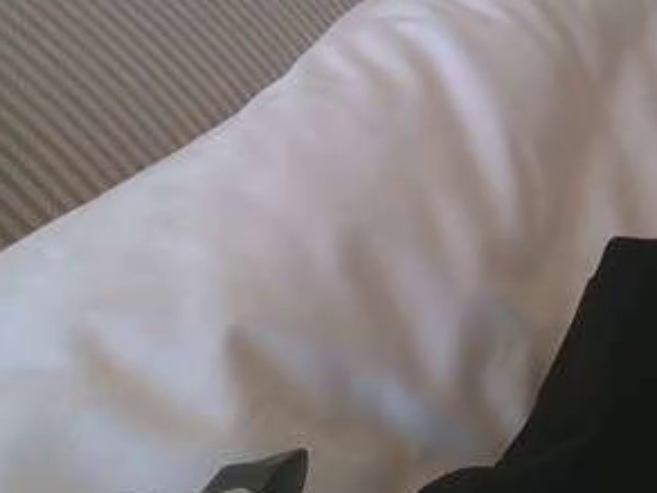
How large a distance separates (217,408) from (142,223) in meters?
0.075

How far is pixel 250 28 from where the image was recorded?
1.960ft

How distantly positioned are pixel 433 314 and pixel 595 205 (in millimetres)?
124

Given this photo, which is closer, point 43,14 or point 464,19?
point 464,19

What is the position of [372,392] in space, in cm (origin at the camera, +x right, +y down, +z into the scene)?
(1.3, 4.1, 24.7)

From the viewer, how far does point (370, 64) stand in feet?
1.208

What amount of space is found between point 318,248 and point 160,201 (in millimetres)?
54

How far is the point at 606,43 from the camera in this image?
1.465 ft

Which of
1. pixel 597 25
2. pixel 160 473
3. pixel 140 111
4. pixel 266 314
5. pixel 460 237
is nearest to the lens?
pixel 160 473

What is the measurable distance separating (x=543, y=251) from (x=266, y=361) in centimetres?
12.9

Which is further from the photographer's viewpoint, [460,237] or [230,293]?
[460,237]

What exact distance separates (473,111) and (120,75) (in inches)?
9.47

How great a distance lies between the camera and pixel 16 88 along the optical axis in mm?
477

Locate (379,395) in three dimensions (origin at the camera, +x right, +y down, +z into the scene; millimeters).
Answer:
(14, 42, 248)

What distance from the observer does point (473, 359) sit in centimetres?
27.0

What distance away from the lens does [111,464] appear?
21.1 cm

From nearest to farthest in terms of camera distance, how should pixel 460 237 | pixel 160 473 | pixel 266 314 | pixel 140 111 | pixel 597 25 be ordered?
pixel 160 473, pixel 266 314, pixel 460 237, pixel 597 25, pixel 140 111

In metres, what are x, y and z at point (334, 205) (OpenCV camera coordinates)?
(0.002, -0.013, 0.284)

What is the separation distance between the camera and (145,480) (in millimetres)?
211

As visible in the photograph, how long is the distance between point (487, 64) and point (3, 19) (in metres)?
0.269

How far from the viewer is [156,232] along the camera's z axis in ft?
0.890

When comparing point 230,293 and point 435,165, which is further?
point 435,165

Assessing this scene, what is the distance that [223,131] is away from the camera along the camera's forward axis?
1.097 feet
